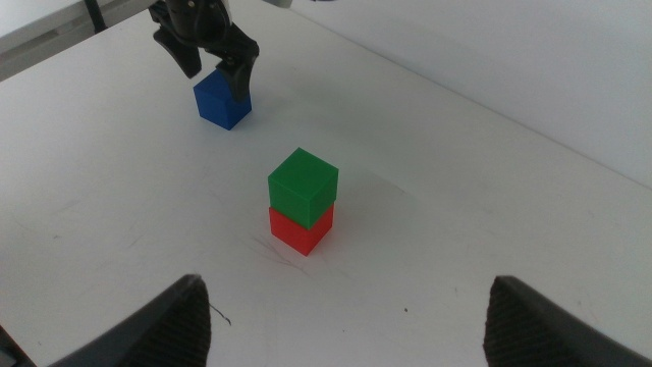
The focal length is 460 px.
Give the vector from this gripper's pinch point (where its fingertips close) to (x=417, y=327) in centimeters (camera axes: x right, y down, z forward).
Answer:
(8.6, 11.7, 35.4)

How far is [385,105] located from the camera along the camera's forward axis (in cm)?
68.2

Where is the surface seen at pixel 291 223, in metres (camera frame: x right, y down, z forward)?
(-0.036, 0.043, 0.485)

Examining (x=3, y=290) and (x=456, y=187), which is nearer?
(x=3, y=290)

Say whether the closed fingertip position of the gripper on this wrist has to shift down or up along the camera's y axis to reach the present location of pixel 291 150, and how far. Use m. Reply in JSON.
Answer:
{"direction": "up", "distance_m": 0.075}

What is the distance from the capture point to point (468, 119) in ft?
2.205

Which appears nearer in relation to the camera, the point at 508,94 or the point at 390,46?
the point at 508,94

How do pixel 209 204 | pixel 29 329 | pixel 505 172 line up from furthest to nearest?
1. pixel 505 172
2. pixel 209 204
3. pixel 29 329

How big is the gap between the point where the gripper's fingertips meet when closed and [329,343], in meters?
0.364

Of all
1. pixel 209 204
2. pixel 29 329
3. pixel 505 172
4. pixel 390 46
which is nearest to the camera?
pixel 29 329

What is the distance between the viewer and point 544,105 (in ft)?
2.095

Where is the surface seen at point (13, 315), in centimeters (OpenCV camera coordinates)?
(-31.3, 13.3, 46.3)

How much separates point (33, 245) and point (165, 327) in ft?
1.698

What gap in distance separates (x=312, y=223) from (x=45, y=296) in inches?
11.22

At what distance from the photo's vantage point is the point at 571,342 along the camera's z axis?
0.277 ft

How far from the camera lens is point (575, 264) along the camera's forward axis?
0.532 m

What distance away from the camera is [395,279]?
505 mm

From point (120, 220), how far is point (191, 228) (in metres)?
0.082

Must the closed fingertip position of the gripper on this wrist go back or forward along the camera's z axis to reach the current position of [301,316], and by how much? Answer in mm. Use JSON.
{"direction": "forward", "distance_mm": 356}

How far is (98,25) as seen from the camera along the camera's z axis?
801 mm

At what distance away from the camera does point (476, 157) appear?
629 millimetres

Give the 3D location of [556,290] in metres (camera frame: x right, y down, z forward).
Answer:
(0.253, 0.118, 0.509)

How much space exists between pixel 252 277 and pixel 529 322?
42.6 centimetres

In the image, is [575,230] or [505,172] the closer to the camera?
[575,230]

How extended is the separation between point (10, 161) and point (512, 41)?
2.164 ft

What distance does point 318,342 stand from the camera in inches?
18.08

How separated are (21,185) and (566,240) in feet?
2.162
